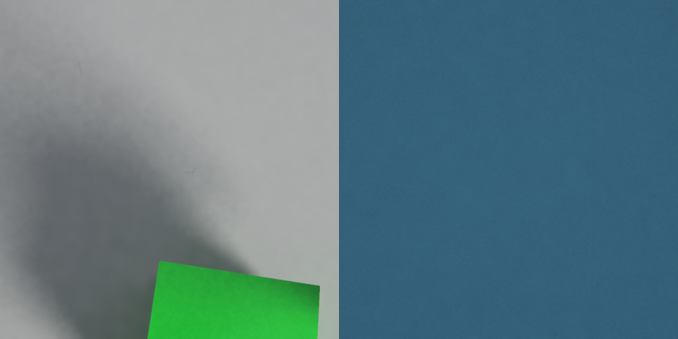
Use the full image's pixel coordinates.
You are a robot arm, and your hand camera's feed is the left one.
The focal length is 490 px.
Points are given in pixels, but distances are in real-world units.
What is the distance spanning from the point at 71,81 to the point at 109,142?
0.073ft

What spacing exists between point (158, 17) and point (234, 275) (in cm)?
8.8

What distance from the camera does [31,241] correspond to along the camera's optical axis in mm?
127

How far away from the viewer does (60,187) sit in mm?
132

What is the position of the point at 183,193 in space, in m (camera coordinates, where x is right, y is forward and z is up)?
(0.004, 0.132, -0.007)

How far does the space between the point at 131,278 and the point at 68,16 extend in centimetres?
8.1

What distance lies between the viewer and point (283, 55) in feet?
0.481

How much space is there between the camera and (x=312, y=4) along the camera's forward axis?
153 millimetres

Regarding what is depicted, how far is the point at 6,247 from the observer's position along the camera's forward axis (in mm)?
126

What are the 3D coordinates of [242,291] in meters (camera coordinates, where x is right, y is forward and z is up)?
(0.014, 0.094, -0.023)

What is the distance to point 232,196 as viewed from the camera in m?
0.132

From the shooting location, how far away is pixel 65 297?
123 millimetres

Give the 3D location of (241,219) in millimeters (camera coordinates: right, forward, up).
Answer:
(19, 130, -13)

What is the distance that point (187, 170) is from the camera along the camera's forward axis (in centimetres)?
13.4

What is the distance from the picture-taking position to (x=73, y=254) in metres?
0.126
